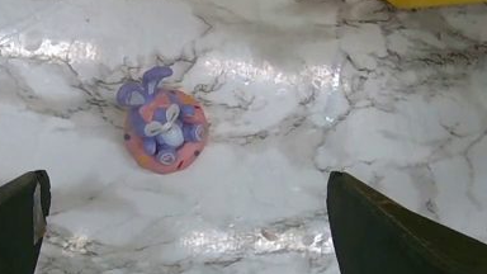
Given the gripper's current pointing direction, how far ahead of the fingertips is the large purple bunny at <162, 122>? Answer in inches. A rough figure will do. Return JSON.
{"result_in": 5}

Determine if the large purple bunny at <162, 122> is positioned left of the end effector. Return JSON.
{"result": true}

